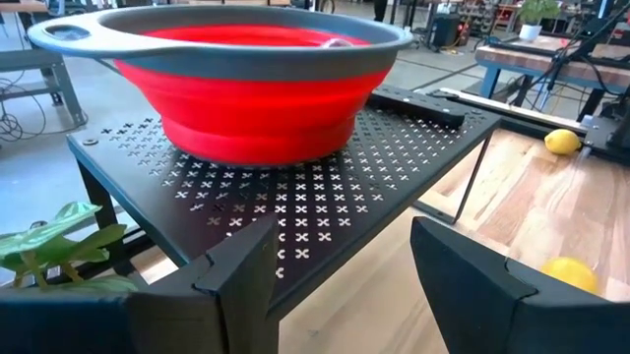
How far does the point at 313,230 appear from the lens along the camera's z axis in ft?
0.553

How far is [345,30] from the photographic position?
275mm

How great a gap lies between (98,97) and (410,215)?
3.265 m

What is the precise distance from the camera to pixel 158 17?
0.250 m

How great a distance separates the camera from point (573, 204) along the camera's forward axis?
1.450 ft

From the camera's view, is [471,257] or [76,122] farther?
[76,122]

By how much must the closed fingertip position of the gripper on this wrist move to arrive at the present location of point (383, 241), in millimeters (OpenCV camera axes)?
(65, 51, 253)

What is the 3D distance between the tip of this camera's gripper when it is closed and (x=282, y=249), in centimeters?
5.6

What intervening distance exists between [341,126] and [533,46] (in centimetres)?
162.2

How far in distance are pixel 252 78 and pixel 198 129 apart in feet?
0.186

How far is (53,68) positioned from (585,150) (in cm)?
310.6

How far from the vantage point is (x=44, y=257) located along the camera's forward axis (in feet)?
0.538

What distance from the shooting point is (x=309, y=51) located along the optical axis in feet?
0.485

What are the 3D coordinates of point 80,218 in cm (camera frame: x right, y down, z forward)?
(-12.0, 2.0, 16.0)

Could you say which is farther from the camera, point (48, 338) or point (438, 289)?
point (438, 289)

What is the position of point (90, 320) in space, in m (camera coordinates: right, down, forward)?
(-0.025, 0.016, 0.035)

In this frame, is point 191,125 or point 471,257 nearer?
point 471,257

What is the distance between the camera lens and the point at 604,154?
0.555 meters

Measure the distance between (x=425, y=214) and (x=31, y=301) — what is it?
413mm

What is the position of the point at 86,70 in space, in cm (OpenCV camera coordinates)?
(-253.0, -119.9, 345.7)

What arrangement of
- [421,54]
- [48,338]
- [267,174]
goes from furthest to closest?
[421,54], [267,174], [48,338]

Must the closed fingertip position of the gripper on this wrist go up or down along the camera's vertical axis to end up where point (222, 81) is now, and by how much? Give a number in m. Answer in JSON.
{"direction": "up", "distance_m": 0.066}

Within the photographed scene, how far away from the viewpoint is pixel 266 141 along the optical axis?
0.190m

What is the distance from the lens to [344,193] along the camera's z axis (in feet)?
0.655

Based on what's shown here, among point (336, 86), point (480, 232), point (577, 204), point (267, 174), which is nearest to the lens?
point (336, 86)

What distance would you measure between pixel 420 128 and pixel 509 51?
1.458m

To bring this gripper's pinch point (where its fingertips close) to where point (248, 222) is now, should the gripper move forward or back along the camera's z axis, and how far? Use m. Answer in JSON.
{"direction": "forward", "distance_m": 0.062}
